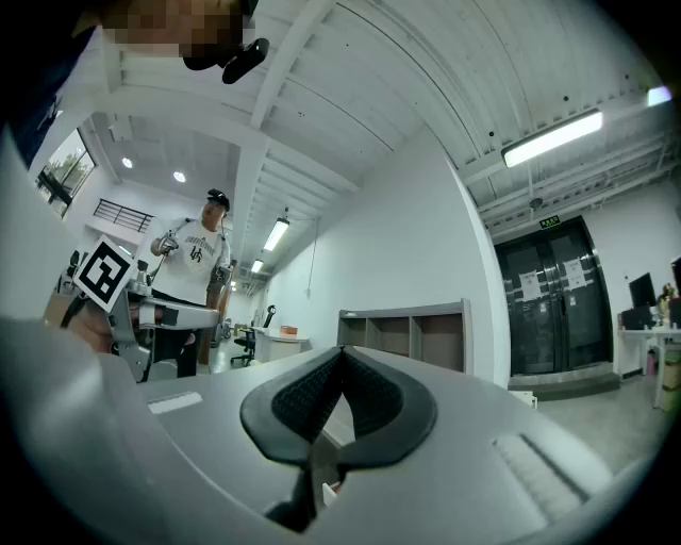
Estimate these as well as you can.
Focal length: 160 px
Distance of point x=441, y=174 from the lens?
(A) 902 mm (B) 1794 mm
A
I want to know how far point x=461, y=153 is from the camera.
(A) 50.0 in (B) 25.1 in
A
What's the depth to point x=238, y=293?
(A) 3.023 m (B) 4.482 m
B
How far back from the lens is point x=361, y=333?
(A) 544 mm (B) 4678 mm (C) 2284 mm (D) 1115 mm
D
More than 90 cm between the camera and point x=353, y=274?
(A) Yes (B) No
A
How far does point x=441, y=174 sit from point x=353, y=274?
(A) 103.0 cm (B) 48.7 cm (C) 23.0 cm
A
